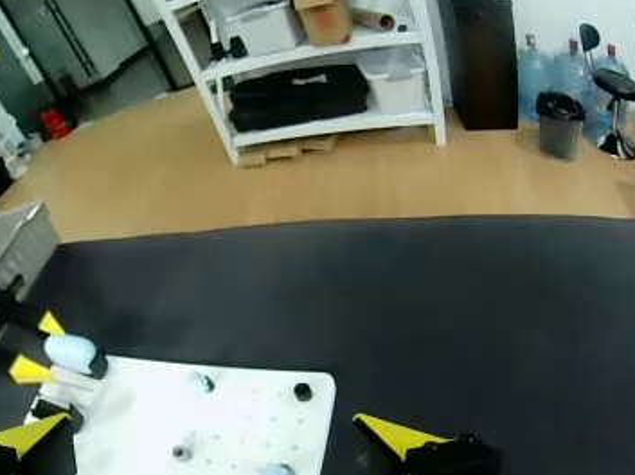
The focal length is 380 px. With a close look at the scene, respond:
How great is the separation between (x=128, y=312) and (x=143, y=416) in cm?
14.0

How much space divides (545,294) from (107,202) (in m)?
2.490

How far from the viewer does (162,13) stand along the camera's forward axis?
151.6 cm

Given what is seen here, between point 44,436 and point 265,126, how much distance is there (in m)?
2.068

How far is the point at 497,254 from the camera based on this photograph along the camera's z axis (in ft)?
1.094

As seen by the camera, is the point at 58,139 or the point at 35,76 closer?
the point at 35,76

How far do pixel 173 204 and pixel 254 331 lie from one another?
1.825 meters

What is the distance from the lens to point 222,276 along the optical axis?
0.381m

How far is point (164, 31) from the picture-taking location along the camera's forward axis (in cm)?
320.3

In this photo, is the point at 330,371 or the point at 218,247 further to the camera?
the point at 218,247

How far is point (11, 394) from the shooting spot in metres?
0.305

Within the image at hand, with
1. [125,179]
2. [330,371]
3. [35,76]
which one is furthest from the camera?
[35,76]

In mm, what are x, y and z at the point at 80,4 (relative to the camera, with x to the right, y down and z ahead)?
(-2243, -2602, 2891)

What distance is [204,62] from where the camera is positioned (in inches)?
117.63

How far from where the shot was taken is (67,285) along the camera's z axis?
43.3 cm

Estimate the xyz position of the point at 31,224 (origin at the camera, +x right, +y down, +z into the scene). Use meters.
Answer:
(-0.427, -0.035, 0.461)

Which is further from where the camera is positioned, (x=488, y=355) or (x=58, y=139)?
(x=58, y=139)

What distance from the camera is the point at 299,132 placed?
77.73 inches

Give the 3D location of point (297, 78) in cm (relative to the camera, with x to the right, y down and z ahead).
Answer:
(-7.1, -88.9, 200.2)

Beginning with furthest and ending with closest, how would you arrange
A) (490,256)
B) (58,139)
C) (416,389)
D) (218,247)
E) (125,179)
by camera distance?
1. (58,139)
2. (125,179)
3. (218,247)
4. (490,256)
5. (416,389)

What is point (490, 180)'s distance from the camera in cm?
158.6

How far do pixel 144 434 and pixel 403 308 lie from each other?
0.238 meters

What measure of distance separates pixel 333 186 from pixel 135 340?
4.916 ft
